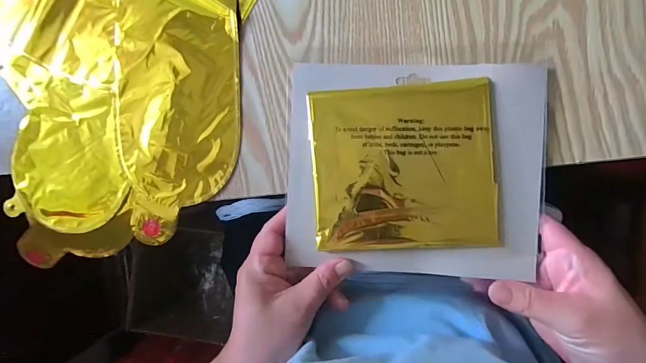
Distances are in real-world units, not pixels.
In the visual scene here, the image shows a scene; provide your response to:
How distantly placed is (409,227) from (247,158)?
146 mm

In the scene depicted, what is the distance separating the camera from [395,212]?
291 millimetres

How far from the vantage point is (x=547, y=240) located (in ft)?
0.90

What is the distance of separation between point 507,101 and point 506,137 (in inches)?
1.06

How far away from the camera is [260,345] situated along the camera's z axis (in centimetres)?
26.2

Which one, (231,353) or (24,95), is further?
(24,95)

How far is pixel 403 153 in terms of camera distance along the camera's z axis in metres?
0.28

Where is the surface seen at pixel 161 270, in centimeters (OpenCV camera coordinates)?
(-39.8, 21.9, 90.1)

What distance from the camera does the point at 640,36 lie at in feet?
0.90

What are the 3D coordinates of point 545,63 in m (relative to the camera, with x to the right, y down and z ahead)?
(0.168, -0.089, 0.276)

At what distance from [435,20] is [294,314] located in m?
0.25

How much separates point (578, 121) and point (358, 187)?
0.18 metres

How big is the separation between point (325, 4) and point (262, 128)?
113 millimetres

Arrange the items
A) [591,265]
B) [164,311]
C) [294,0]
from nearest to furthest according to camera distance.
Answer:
[591,265] < [294,0] < [164,311]

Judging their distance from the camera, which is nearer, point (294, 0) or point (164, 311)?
point (294, 0)

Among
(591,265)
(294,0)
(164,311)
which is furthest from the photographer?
(164,311)

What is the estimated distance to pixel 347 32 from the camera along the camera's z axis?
0.969ft

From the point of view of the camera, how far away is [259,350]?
261mm

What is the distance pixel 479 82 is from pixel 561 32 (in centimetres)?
7.5

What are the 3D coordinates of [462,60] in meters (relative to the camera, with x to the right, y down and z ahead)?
(0.110, -0.095, 0.286)

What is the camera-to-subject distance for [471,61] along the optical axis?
28.6cm

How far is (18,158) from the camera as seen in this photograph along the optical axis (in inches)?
12.68

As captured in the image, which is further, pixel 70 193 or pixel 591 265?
pixel 70 193
